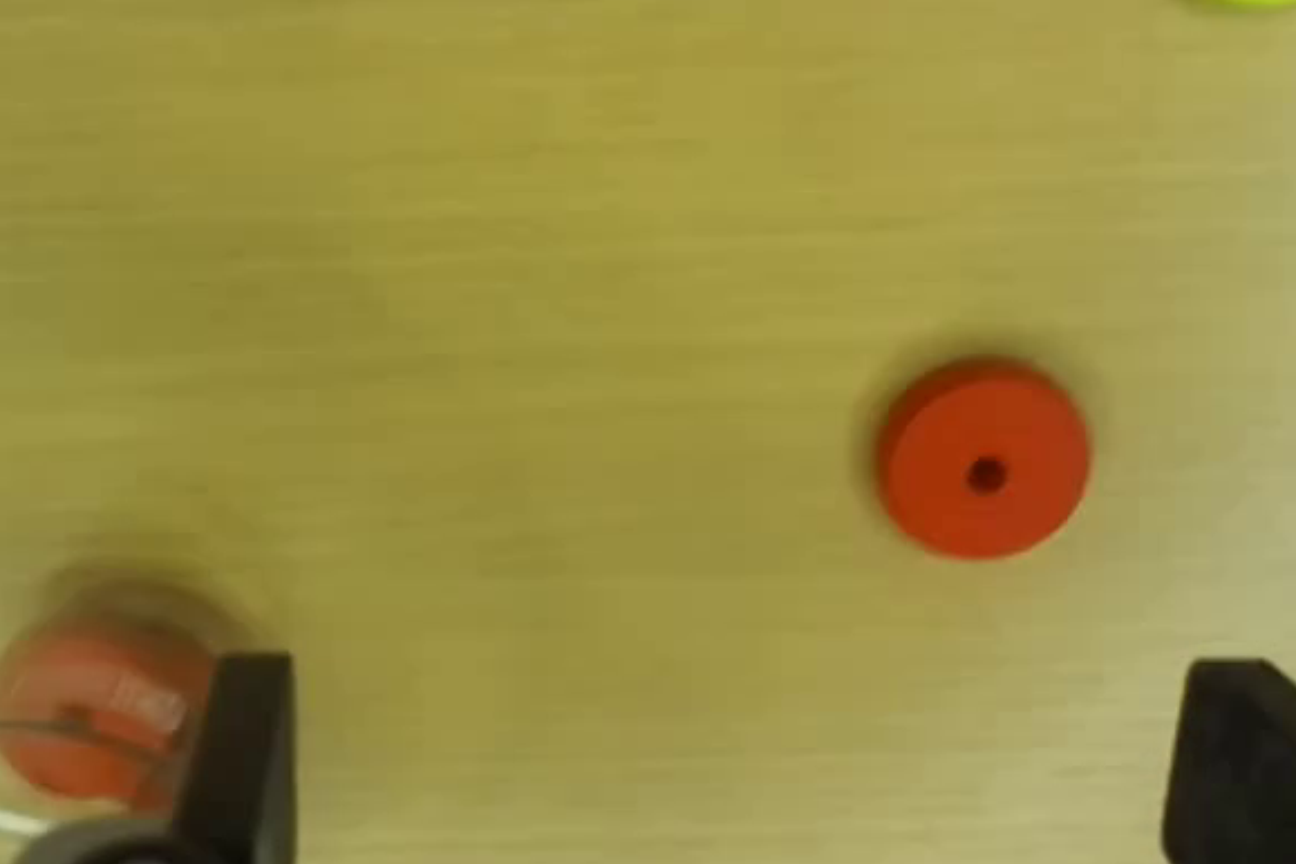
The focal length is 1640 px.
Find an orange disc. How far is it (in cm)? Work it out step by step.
Location: (985, 437)
Endpoints: (880, 459), (1088, 459)
Span in the image = 1088 − 880 = 208 px
Real span ≈ 3.7 cm
Depth = focal length × real span ÷ span in the image = 1640 × 3.7 ÷ 208 = 29.2 cm
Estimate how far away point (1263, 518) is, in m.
0.306
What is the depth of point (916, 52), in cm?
27.6
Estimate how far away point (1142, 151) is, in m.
0.280
